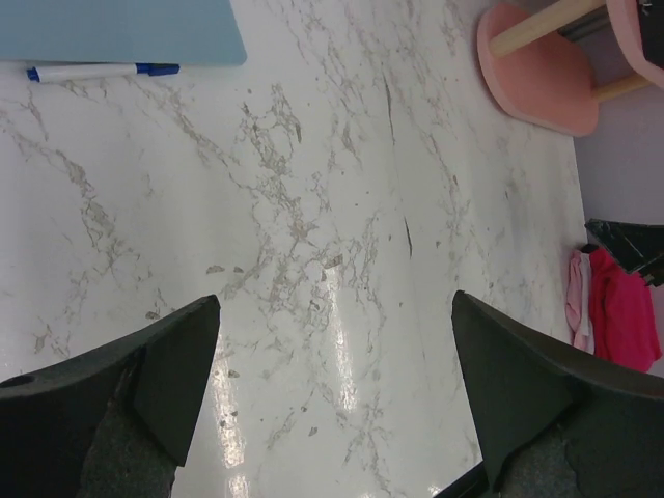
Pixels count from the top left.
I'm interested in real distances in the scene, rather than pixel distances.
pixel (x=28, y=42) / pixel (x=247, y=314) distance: 0.254 meters
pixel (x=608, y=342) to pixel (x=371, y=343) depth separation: 0.311 meters
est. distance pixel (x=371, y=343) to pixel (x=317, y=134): 0.232 meters
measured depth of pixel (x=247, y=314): 0.362 meters
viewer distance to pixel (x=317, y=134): 0.426 meters
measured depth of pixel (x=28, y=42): 0.275 meters
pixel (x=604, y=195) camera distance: 0.834 meters
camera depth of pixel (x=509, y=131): 0.659 meters
